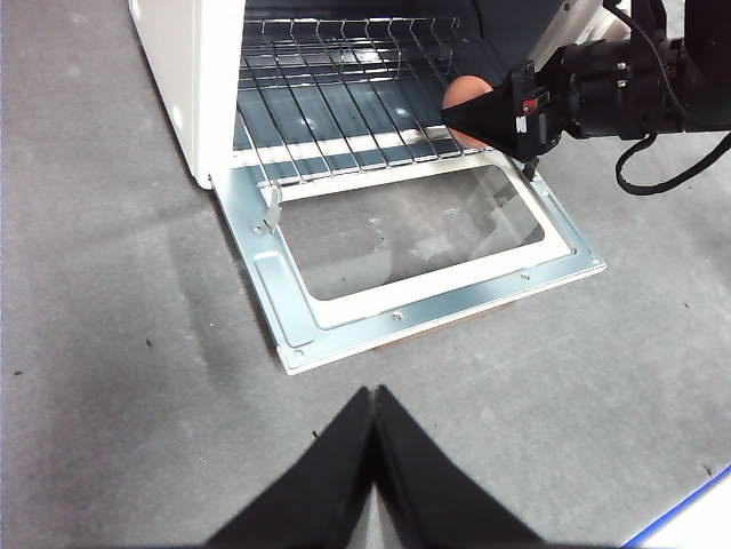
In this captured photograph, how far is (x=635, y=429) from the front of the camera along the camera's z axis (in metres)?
0.420

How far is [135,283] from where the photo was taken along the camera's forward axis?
36.1 centimetres

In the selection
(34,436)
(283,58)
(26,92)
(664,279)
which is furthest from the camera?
(664,279)

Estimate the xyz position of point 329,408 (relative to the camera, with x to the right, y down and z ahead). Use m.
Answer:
(-0.031, 0.092, 0.355)

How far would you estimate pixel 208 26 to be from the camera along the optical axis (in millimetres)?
273

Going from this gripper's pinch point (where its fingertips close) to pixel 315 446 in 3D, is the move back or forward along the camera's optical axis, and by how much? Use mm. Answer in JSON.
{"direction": "back", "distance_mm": 31}

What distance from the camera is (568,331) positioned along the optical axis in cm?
45.4

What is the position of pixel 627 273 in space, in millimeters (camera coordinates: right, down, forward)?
(250, -1, 515)

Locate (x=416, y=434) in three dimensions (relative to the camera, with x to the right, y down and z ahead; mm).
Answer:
(8, 29, 93)

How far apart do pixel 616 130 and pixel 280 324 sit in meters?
0.266

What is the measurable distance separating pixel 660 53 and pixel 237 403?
34.6cm

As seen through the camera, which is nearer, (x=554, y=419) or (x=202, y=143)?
(x=202, y=143)

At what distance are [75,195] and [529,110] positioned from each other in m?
0.341

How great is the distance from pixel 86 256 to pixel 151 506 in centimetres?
17.3

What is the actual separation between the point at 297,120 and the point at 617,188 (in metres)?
0.364

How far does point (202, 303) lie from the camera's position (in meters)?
0.367

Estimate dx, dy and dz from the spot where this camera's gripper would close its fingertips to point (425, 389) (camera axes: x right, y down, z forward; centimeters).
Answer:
(3.7, 5.5, 26.2)

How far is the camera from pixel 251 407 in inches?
13.39

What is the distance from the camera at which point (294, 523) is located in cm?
7.1

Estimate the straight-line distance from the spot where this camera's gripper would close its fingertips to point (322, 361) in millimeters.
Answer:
213

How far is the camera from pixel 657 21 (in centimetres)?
32.6

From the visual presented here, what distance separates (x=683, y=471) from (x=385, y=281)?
28.0 cm

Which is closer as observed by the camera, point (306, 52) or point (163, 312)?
point (163, 312)

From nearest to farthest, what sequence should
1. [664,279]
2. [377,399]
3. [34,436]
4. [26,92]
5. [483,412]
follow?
[377,399]
[34,436]
[483,412]
[26,92]
[664,279]

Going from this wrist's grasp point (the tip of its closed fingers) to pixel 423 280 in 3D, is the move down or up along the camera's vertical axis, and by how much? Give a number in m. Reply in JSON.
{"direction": "up", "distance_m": 0.026}

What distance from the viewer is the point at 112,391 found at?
32.0 cm

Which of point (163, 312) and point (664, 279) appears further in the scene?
point (664, 279)
